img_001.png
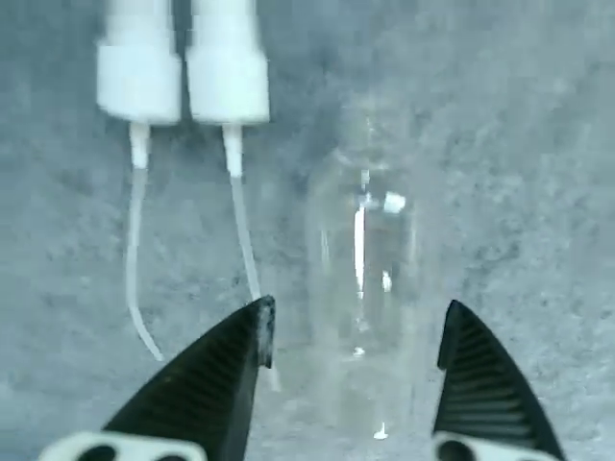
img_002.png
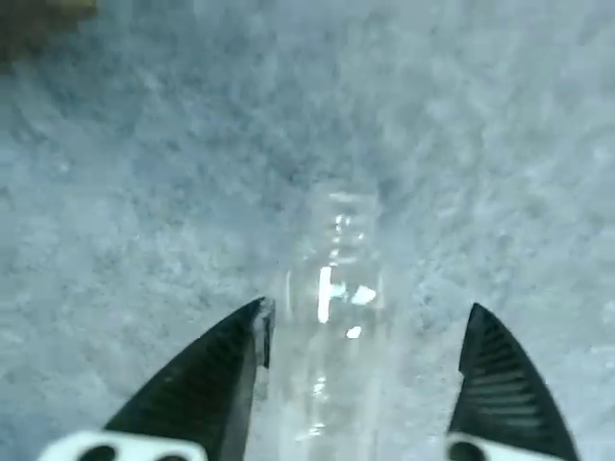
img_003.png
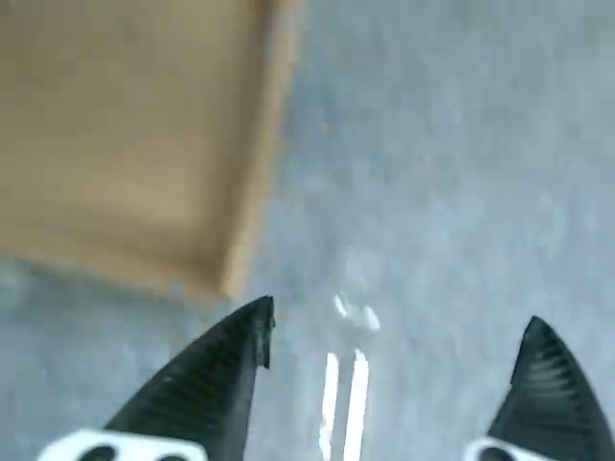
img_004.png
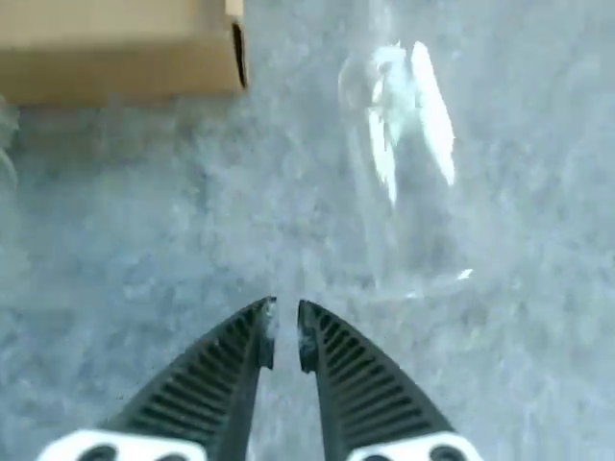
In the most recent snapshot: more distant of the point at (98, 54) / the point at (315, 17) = the point at (315, 17)
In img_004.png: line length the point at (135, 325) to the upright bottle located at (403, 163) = 12cm
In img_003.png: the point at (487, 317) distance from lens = 22cm
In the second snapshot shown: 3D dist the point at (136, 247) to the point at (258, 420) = 9cm
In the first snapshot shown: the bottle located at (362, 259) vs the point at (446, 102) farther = the bottle located at (362, 259)
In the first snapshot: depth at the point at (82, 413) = 21cm
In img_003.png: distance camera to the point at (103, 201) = 20cm
